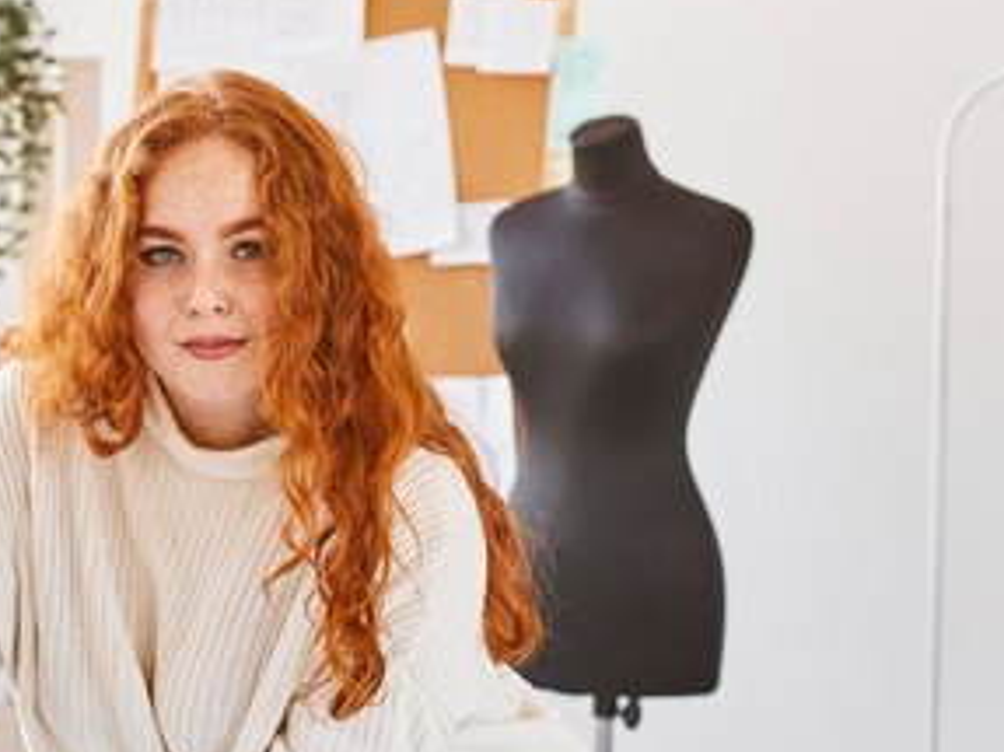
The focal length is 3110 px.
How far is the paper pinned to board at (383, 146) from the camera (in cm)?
437.1
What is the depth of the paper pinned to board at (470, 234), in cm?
434.4
